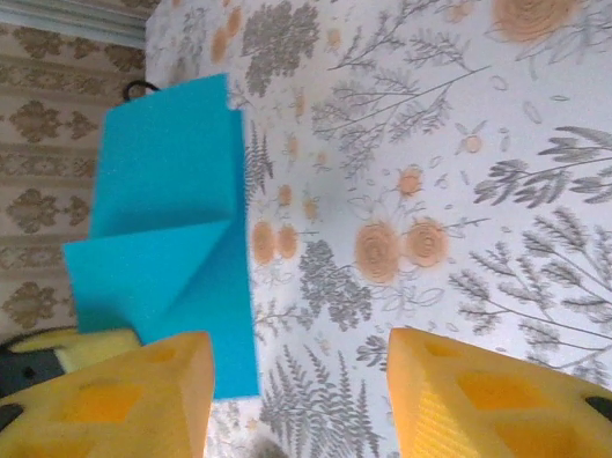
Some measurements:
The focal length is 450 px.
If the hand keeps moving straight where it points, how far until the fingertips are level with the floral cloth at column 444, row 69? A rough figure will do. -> ~8 inches
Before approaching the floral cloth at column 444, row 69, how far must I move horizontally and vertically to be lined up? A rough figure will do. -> right: 3 inches, up: 1 inch
